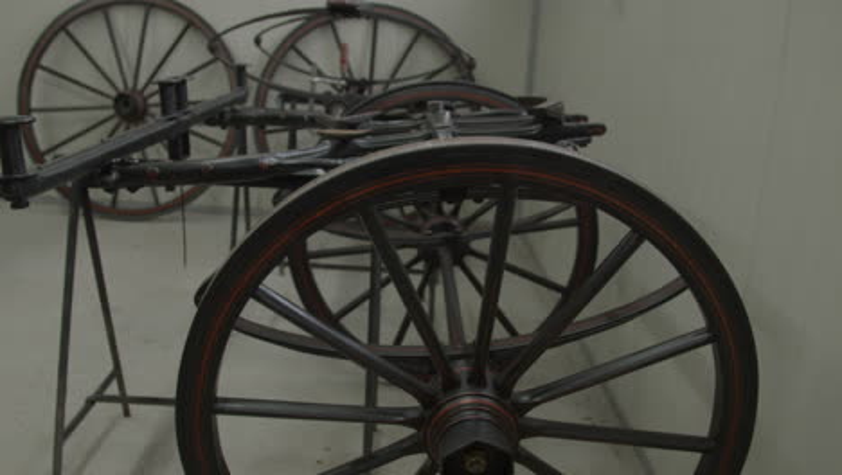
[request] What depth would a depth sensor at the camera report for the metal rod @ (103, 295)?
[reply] 3.26 meters
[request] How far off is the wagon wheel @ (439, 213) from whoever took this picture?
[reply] 3.56 meters
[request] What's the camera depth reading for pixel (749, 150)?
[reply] 2.61 meters
